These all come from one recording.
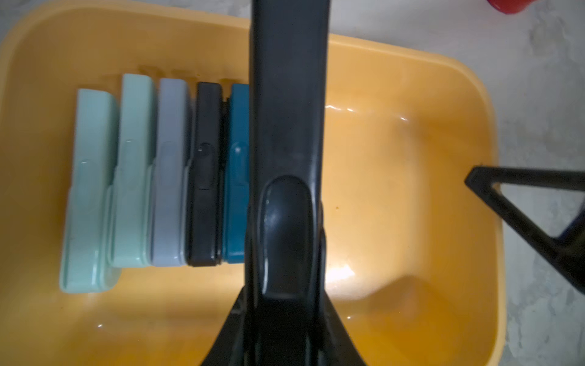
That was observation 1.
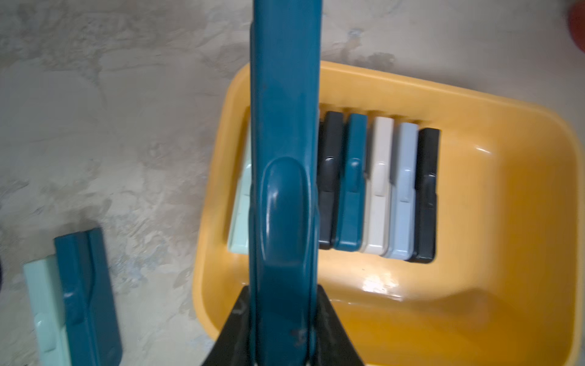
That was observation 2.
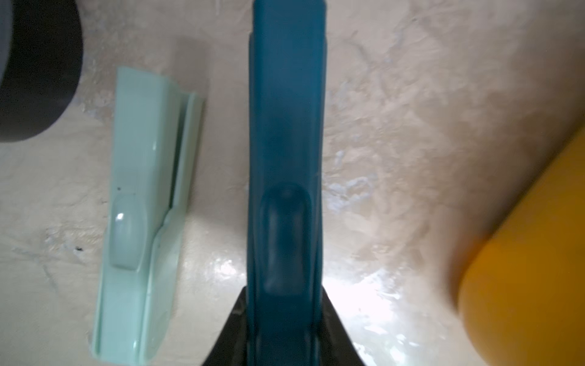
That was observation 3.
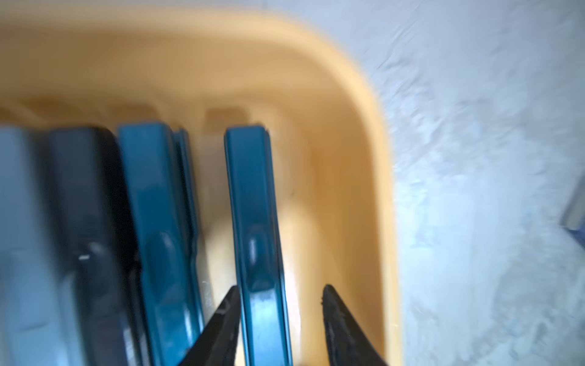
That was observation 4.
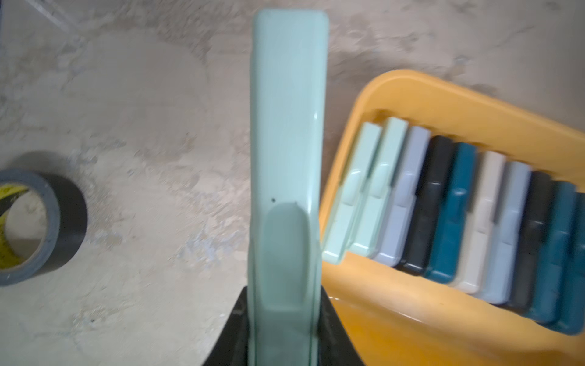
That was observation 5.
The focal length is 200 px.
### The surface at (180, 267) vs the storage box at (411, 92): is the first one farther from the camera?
yep

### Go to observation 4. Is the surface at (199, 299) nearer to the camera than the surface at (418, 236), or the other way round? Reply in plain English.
The surface at (199, 299) is nearer the lens.

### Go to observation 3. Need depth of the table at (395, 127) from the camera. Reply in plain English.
I'd say 120 mm.

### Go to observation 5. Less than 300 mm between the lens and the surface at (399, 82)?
yep

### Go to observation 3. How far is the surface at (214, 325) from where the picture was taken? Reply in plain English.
I'd say 134 mm.

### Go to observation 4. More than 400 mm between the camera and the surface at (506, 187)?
nope

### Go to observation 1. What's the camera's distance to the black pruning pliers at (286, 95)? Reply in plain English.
That's 59 mm.

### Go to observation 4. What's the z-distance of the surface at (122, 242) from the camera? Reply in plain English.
The depth is 95 mm.

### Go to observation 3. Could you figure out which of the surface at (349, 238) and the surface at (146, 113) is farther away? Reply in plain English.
The surface at (349, 238) is further.

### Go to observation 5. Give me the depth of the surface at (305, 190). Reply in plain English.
Its depth is about 65 mm.

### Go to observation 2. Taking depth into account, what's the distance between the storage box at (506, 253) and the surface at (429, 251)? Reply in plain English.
They're about 121 mm apart.

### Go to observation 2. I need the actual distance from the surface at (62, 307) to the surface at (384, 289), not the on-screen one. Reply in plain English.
338 mm

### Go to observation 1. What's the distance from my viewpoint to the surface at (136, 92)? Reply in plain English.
Looks like 153 mm.

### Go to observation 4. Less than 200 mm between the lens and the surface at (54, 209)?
yep

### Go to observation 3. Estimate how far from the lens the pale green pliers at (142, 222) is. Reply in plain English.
Approximately 90 mm.

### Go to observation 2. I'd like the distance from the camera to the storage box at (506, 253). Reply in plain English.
About 246 mm.

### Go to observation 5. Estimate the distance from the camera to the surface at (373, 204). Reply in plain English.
206 mm.

